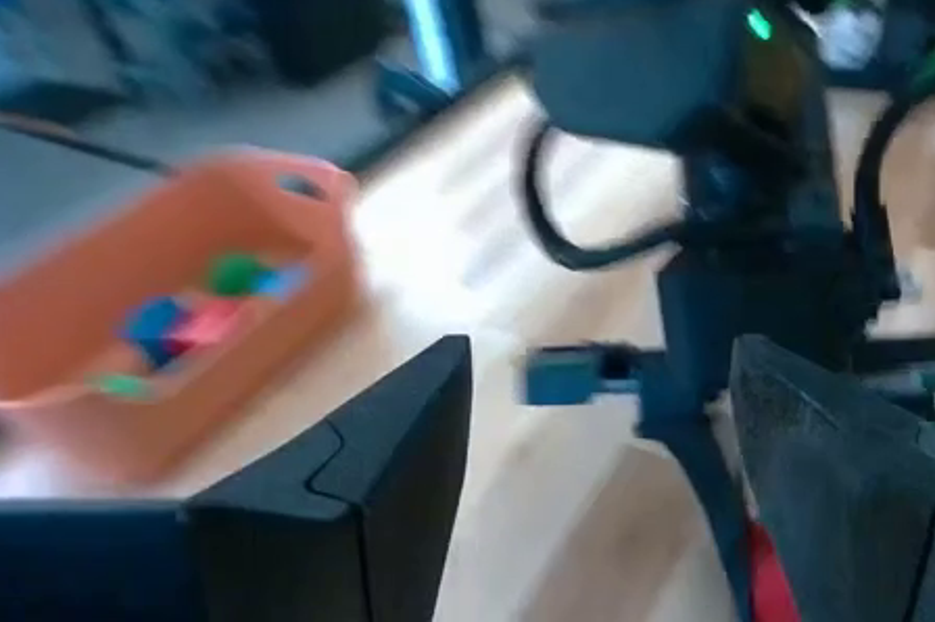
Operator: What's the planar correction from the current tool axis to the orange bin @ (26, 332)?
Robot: 30.2cm left / 11.4cm down
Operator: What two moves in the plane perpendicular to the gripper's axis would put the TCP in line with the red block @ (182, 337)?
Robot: 21.7cm left / 11.9cm down
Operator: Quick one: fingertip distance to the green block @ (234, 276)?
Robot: 37.8cm
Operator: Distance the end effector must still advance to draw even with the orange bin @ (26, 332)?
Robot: 23.9cm
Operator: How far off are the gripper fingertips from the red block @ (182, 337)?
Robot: 34.7cm
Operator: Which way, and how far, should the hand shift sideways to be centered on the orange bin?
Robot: 30.2cm left
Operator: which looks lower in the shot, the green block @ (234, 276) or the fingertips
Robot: the fingertips
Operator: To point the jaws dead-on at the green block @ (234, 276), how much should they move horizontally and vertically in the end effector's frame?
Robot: 20.9cm left / 10.4cm down
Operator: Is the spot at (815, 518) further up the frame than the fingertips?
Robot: no
